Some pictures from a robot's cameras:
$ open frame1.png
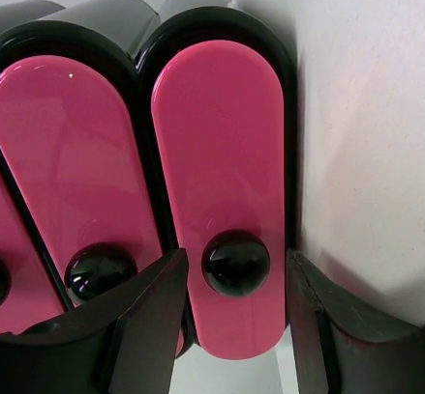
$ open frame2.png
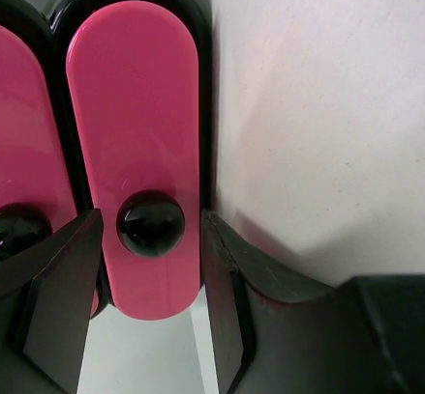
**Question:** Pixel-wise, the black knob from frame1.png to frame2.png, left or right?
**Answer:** left

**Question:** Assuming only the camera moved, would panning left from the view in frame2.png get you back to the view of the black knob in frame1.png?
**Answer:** yes

